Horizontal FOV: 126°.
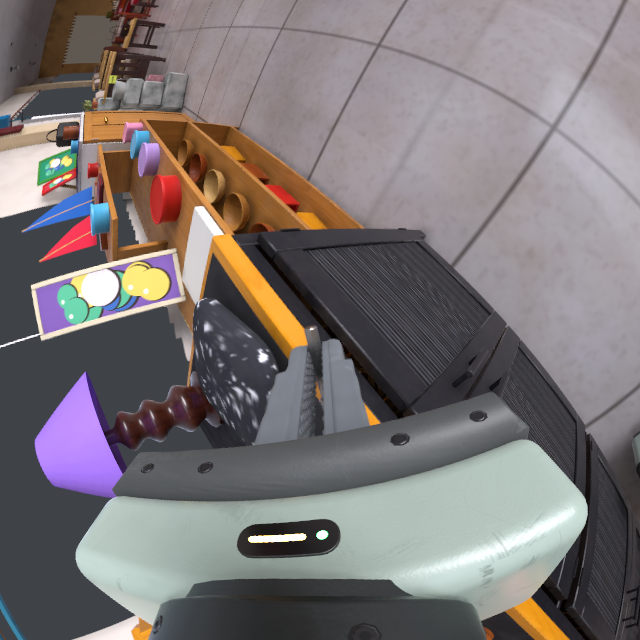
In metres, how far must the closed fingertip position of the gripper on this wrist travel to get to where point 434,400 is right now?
0.21

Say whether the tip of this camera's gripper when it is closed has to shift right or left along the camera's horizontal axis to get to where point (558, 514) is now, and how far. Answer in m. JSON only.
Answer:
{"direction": "right", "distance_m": 0.040}

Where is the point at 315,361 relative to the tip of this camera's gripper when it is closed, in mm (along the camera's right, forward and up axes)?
(-2, -9, 0)

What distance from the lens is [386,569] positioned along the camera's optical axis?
3.2 centimetres

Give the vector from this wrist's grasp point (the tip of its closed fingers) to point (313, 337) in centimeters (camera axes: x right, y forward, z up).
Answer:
(-0.3, -1.3, 1.5)

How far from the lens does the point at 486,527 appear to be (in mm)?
33

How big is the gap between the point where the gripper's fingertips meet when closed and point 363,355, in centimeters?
16.0

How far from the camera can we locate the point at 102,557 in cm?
3.4

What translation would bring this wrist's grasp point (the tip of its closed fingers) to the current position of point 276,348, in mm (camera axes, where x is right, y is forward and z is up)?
(-51, 156, -8)

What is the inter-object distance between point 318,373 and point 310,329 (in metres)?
0.03

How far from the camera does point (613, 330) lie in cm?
50.6

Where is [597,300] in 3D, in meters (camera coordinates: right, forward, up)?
(0.749, 0.531, 0.053)

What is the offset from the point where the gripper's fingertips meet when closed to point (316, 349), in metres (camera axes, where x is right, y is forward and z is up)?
(-0.002, -0.011, 0.008)

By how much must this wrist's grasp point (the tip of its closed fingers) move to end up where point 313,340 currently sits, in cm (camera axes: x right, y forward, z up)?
(-0.3, -1.3, 1.3)

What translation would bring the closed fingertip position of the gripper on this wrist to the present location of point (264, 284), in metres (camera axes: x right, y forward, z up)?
(-0.070, 0.180, 0.071)

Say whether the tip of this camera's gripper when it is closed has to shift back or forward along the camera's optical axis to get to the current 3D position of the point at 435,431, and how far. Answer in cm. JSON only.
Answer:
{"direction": "back", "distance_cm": 12.2}

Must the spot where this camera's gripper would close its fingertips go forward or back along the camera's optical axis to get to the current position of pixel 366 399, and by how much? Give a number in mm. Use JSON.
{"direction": "forward", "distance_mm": 129}

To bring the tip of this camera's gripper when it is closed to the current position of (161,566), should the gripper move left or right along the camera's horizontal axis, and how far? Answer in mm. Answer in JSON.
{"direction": "left", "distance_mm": 29}
